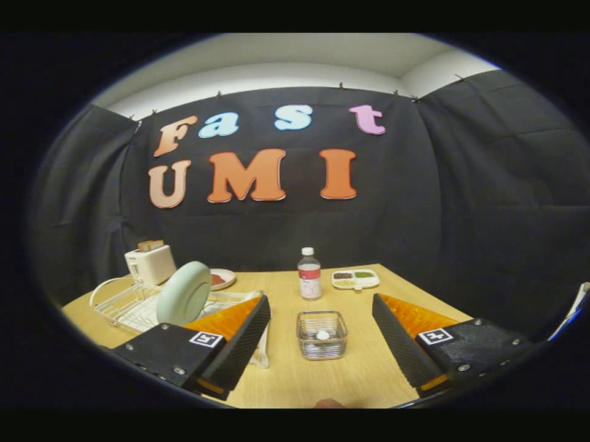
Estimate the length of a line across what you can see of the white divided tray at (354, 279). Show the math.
Real span ≈ 15.7 cm
Edges: (331, 281), (379, 279)
Span in the image = √((379 - 331)² + (281 - 279)²) = 48 px
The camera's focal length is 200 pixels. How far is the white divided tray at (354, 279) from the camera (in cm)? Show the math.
Distance = focal length × real span / span in the image = 200 × 15.7 / 48 = 65.4 cm
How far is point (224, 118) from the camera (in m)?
0.78
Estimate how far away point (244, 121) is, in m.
0.79
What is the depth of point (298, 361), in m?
0.27
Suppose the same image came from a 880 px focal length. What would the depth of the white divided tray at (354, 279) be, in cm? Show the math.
Distance = focal length × real span / span in the image = 880 × 15.7 / 48 = 287.8 cm
